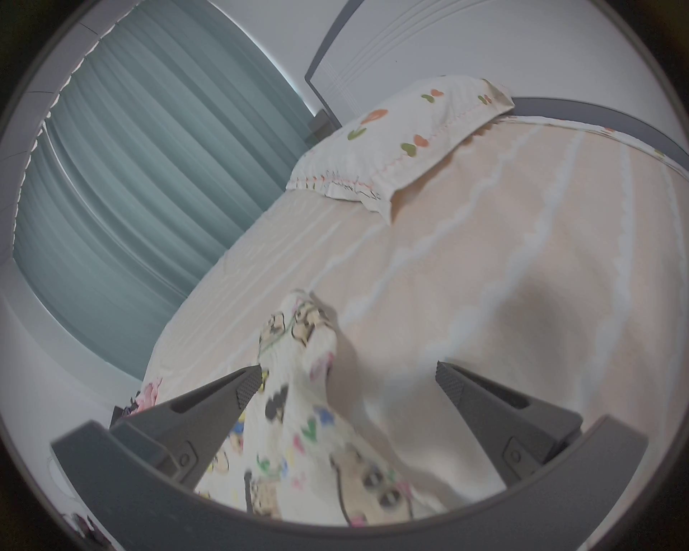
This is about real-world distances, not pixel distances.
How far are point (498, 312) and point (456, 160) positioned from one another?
0.234m

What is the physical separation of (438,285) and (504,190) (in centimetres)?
12.8

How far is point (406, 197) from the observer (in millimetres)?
219

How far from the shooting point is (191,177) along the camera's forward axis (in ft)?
2.975

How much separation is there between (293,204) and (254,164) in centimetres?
85.0

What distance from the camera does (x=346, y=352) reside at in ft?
0.445

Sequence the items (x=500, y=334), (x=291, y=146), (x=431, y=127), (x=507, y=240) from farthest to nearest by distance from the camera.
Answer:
(x=291, y=146), (x=431, y=127), (x=507, y=240), (x=500, y=334)

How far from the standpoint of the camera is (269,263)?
0.354 m

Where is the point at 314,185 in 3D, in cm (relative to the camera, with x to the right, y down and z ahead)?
(-8.7, -26.1, 50.0)

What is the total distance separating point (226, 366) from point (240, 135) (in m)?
1.372

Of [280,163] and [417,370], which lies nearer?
[417,370]

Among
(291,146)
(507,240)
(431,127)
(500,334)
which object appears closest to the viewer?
(500,334)

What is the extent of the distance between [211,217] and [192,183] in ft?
0.872

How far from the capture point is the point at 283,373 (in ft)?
0.427

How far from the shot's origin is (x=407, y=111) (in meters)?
0.211

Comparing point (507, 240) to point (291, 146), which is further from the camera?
point (291, 146)

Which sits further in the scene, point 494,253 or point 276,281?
point 276,281

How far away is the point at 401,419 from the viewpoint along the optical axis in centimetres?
8.6

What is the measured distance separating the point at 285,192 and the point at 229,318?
768 mm

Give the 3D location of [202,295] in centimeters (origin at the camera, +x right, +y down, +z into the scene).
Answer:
(-59.7, 8.0, 66.2)

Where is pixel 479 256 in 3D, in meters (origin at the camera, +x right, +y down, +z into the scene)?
(0.101, -0.015, 0.120)

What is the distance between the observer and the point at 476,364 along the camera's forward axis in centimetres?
8.2

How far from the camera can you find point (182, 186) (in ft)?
2.967
